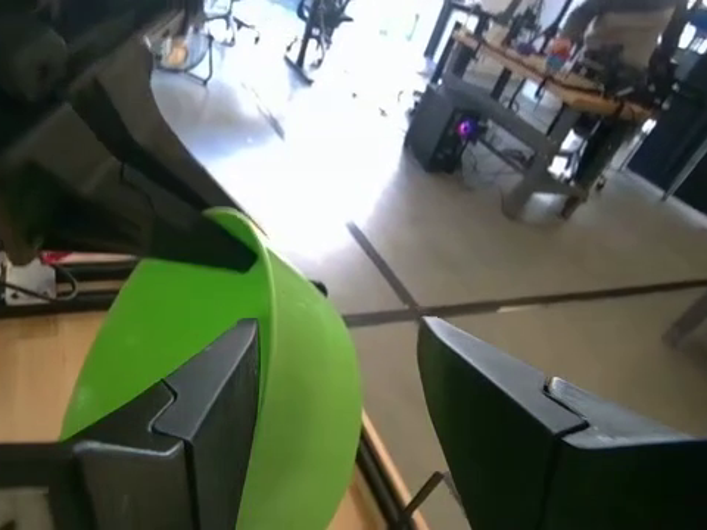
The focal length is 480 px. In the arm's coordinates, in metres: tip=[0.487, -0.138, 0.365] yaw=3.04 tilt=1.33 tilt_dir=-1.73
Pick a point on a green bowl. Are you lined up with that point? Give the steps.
Green bowl: at (181, 302)
Going straight down, the gripper lands at: (322, 419)
Error right in the image ≈ -0.048 m
Error up in the image ≈ 0.061 m
Image right, in the arm's axes = (cos(yaw), sin(yaw)) = (cos(3.04), sin(3.04)) = (-0.995, 0.101)
Image up, in the arm's axes = (-sin(yaw), cos(yaw)) = (-0.101, -0.995)
Move = error right × image right + error up × image up = -0.048 × (-0.995, 0.101) + 0.061 × (-0.101, -0.995) = (0.042, -0.066) m
New position = tip + move = (0.487, -0.138) + (0.042, -0.066) = (0.529, -0.204) m
Distance to move = √(0.042² + (-0.066)²) = 0.078 m
Lined up (within 0.02 m)? 0.078 ≥ 0.02, so no
